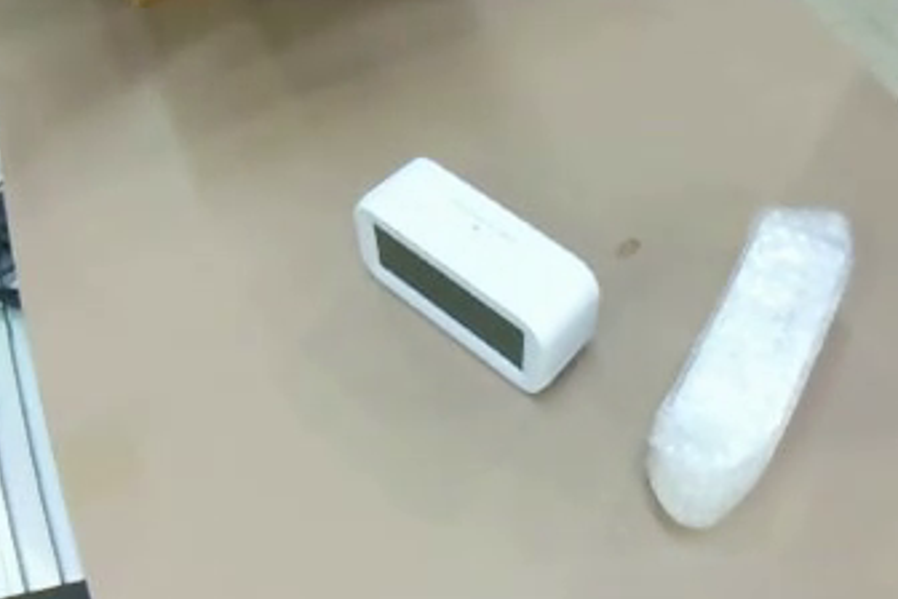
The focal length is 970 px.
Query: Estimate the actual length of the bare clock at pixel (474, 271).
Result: Somewhere around 0.14 metres.
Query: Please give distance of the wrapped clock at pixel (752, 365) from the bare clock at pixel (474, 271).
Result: It's about 0.14 metres.
